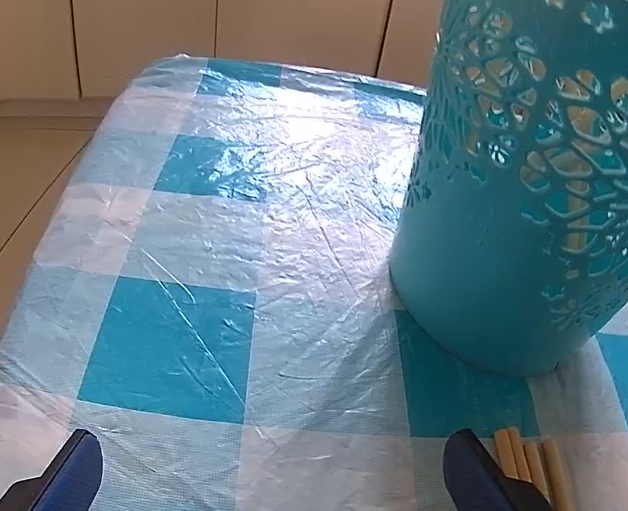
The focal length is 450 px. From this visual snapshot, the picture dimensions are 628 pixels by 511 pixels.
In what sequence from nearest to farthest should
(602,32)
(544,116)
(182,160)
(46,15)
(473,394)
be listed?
(602,32) → (544,116) → (473,394) → (182,160) → (46,15)

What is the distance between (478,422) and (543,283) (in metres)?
0.06

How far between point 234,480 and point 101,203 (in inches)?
5.53

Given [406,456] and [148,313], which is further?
[148,313]

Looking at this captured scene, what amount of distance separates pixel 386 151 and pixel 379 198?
53mm

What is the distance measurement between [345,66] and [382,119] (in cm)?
73.4

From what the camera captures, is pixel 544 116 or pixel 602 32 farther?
pixel 544 116

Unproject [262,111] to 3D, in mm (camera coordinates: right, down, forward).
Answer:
(-31, -93, 276)

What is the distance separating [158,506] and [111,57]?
110.8cm

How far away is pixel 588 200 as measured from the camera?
101 mm

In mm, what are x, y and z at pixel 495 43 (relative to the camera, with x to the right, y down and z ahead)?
(48, -56, 101)

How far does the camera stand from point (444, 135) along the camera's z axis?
0.13m

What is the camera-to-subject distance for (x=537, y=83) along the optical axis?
0.312 ft

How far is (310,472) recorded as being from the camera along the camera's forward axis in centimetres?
12.2

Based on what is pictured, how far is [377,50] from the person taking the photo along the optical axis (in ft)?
3.00

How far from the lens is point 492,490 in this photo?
0.271 feet

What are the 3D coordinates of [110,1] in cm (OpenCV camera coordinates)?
(-44.7, -60.9, 84.2)

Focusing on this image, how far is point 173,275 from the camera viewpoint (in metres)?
0.17

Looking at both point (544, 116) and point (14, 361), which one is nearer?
point (544, 116)

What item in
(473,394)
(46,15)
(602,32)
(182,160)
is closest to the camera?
(602,32)

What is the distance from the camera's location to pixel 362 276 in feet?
0.61

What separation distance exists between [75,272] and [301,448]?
0.11 m

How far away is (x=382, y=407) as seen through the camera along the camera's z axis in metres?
0.14
